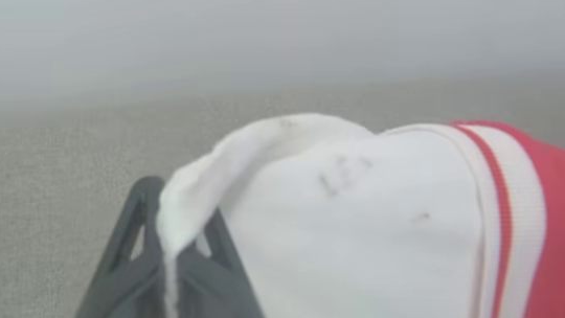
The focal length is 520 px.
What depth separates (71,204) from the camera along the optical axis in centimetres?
32.2

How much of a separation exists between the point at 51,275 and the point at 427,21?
0.53 metres

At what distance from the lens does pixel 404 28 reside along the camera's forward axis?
25.56 inches

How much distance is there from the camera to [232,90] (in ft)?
2.07

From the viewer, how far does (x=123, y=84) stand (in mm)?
581

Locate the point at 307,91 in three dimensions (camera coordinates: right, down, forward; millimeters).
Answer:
(21, -61, 473)

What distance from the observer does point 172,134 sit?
1.292 feet

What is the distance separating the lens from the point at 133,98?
592 mm

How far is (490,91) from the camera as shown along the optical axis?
0.50m

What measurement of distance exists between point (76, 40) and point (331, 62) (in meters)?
0.30

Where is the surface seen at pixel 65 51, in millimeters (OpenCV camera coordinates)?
(-236, -118, 531)

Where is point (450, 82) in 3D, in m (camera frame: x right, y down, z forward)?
(0.154, -0.072, 0.510)

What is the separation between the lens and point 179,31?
55.9 centimetres

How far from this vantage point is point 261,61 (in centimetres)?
61.7

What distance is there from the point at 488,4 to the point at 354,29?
16.9cm
